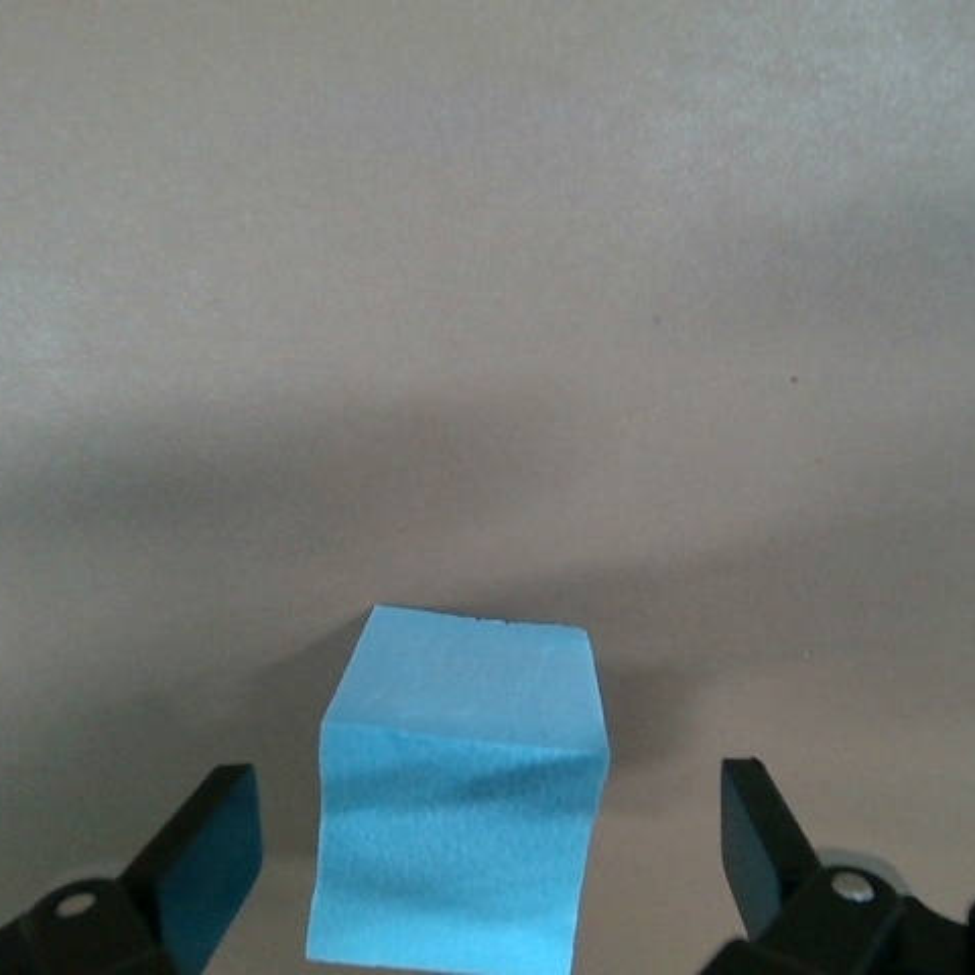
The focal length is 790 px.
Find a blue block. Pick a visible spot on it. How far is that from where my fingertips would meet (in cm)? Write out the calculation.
Where the fingertips would meet: at (491, 776), depth: about 16.4 cm
Blue block: at (464, 730), depth: about 15.5 cm
Ahead = object depth - fingertip depth = 15.5 - 16.4 = -0.9 cm
Right of the fingertips: about -0.5 cm
Down from the fingertips: about -1.2 cm
Total distance = sqrt(ahead^2 + right^2 + down^2) = sqrt((-0.9)^2 + (-0.5)^2 + (-1.2)^2) = 1.6 cm
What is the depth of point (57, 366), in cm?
19.1
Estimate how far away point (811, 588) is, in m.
0.21
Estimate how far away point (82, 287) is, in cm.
18.7
